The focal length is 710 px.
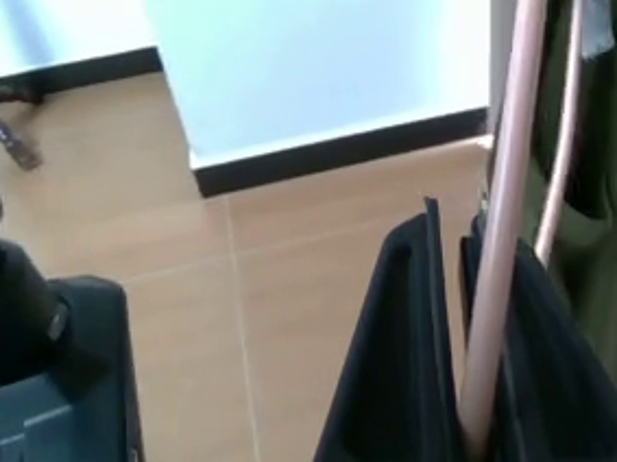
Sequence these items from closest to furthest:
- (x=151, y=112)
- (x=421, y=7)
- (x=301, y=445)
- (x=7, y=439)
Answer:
(x=7, y=439) → (x=301, y=445) → (x=421, y=7) → (x=151, y=112)

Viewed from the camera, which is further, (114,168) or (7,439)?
(114,168)

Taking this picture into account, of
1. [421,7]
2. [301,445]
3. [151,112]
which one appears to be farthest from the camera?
[151,112]

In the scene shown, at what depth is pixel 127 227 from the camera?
1906 millimetres

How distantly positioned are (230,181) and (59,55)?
969mm

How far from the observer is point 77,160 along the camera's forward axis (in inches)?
87.79

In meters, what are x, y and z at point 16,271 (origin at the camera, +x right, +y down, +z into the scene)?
(-0.188, 0.027, 0.487)

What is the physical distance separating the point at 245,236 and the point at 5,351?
1.28 metres

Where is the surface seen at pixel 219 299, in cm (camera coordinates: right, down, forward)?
(-19.5, 15.6, 161.3)

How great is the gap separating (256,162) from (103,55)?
930mm

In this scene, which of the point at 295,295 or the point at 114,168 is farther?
the point at 114,168

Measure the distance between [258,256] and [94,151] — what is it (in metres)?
0.81

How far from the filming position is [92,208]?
201.5 cm

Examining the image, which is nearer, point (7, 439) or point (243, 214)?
point (7, 439)

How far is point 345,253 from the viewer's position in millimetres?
1632

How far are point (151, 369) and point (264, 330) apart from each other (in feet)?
0.80

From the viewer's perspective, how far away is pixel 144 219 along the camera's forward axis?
1.92 m

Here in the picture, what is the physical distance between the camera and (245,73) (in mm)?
1786

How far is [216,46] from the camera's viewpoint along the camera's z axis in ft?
5.69

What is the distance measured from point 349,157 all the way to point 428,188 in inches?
10.86

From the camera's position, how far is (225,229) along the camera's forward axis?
1.80 metres

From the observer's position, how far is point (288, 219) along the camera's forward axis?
5.839 ft

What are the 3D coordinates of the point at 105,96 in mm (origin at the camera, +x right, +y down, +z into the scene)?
(-670, -447, 2504)
